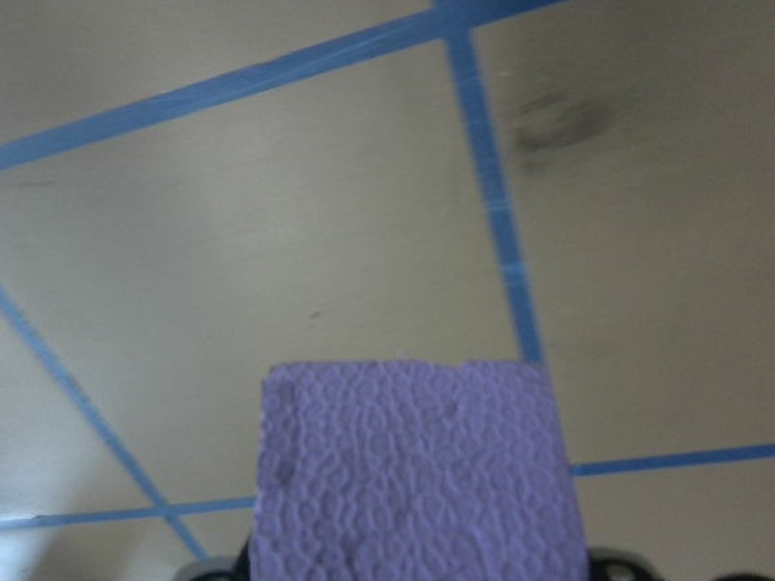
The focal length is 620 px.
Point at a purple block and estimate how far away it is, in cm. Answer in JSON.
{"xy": [414, 480], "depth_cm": 11.0}
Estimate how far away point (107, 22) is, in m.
0.223
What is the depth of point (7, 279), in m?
0.302
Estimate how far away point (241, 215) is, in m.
0.264
